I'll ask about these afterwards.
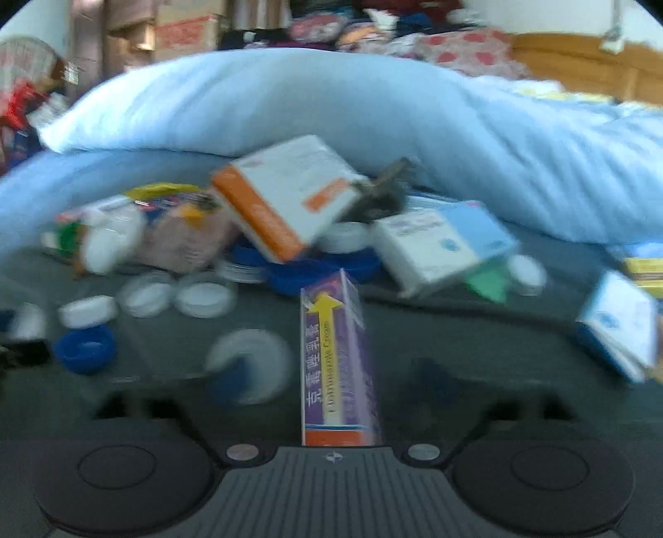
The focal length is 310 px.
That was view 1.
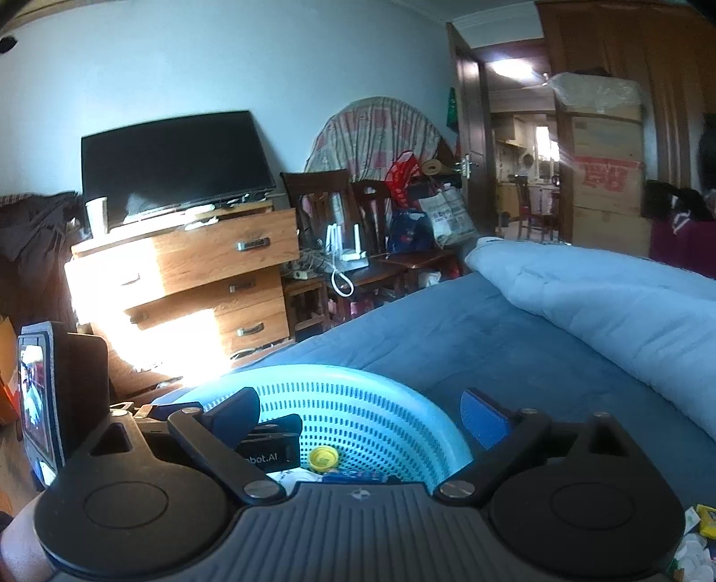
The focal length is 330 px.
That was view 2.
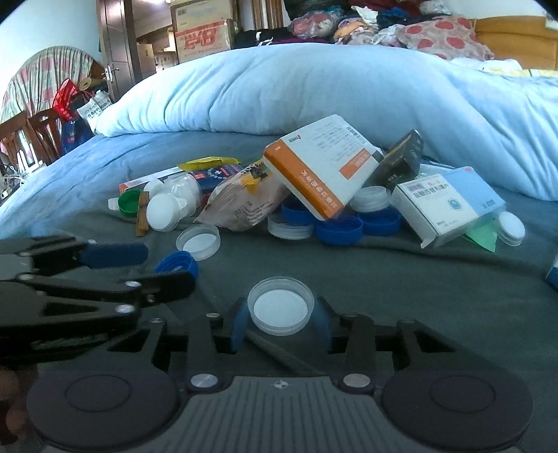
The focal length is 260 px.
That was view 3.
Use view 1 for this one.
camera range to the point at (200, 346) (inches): 6.6
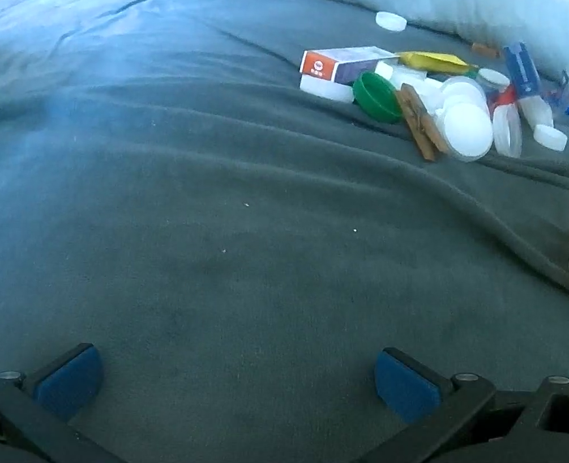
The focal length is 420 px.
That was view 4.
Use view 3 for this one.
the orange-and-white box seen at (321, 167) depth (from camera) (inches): 7.8
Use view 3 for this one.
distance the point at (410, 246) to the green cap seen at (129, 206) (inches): 11.9
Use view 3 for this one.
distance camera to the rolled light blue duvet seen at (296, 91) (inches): 16.3
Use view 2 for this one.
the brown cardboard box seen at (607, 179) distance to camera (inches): 47.3
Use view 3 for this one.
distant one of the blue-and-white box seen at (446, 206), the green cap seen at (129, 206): green cap
